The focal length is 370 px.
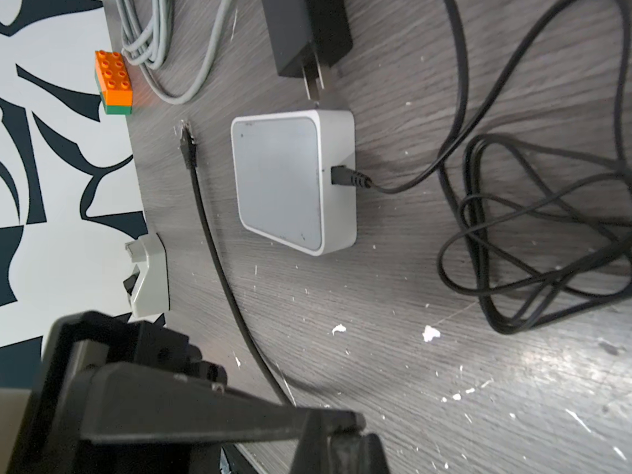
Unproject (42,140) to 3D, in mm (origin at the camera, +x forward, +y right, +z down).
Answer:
(645, -420, -142)

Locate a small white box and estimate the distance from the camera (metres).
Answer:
(294,185), 0.204 metres

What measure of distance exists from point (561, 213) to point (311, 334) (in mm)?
186

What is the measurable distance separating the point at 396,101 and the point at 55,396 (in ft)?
0.536

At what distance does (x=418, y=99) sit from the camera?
0.504 ft

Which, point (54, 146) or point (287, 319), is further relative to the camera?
point (54, 146)

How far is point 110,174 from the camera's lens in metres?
0.691

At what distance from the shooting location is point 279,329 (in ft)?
1.003

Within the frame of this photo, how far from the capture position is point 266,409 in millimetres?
116

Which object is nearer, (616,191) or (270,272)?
(616,191)

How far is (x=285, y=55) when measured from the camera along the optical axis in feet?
0.608

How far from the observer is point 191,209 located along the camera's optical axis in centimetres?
44.4

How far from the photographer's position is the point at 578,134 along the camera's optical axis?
0.104 metres

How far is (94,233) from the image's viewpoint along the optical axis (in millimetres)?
684

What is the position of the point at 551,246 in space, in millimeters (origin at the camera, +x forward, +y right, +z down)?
(116, 80, 3)

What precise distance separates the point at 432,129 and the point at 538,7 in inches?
2.09

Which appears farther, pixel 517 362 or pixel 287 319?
pixel 287 319

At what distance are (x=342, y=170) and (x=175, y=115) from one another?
0.307 meters
